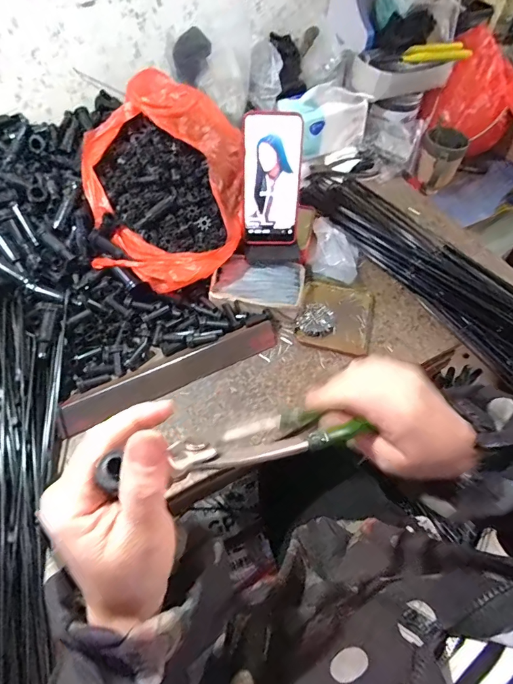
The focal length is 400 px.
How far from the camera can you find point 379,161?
0.782m

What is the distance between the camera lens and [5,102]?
0.647 meters

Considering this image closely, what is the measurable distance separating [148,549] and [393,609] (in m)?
0.189

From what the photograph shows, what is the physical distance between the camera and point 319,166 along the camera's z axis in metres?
0.760

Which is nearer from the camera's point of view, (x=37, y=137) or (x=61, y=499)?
(x=61, y=499)

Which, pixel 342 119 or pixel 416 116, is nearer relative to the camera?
pixel 342 119

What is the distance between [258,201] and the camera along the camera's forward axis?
21.43 inches

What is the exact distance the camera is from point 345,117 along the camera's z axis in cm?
72.9

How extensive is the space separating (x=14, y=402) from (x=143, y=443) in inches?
13.33

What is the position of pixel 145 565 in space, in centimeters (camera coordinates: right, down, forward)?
(-5.3, 10.6, 18.7)

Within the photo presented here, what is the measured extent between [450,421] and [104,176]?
1.720ft

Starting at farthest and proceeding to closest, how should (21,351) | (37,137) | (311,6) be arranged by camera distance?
(311,6), (37,137), (21,351)

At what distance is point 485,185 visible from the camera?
0.884m

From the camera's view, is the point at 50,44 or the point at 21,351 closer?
the point at 21,351

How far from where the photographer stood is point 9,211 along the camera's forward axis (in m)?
0.529

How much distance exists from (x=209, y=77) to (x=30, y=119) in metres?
0.318

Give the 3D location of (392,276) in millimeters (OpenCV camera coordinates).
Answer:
(211, -102, 612)

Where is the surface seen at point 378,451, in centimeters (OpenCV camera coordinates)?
(8.5, 7.6, 27.6)

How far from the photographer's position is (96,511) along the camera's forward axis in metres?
0.190

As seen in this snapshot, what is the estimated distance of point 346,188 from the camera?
2.320 ft

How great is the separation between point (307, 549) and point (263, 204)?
0.443 metres

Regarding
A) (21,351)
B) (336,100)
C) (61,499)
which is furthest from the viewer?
(336,100)

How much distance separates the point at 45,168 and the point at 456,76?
2.550ft
